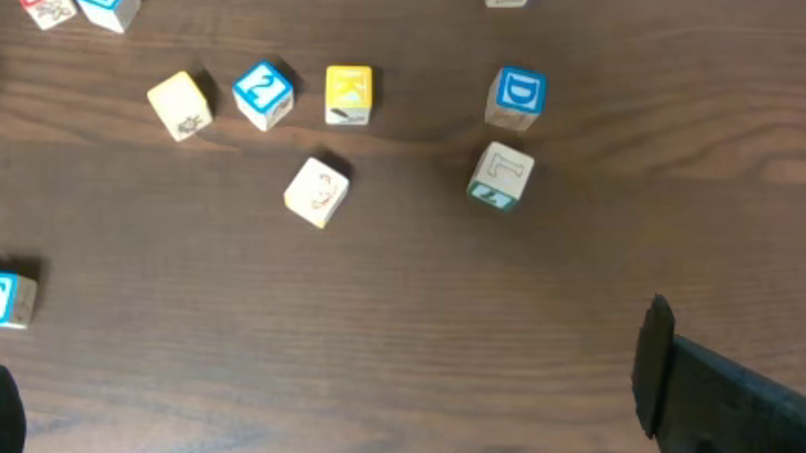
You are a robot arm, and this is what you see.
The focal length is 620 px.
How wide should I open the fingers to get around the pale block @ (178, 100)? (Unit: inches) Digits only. 1.3
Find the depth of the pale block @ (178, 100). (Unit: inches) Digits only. 15.9
